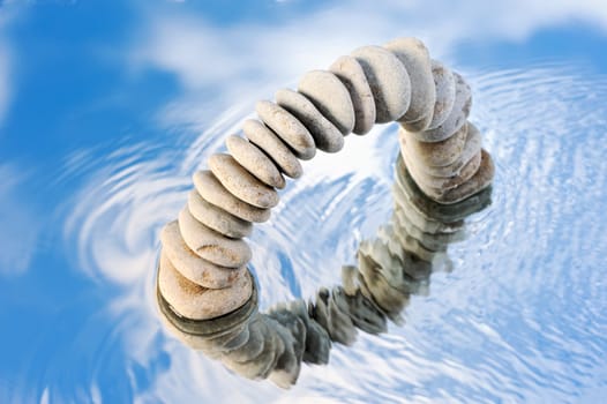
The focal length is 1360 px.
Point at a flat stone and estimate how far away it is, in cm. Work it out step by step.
Pixel: (200, 294)
Edge pixels: (158, 285), (245, 303)
Size in pixels = sqrt((245 - 158)^2 + (303 - 285)^2) = 89 px
Actual size: about 7.0 cm
Distance from the camera = focal length * actual size / size in pixels = 1360 * 7.0 / 89 = 107.0 cm
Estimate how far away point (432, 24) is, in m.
1.505
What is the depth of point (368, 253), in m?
1.216
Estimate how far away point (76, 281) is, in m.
1.183
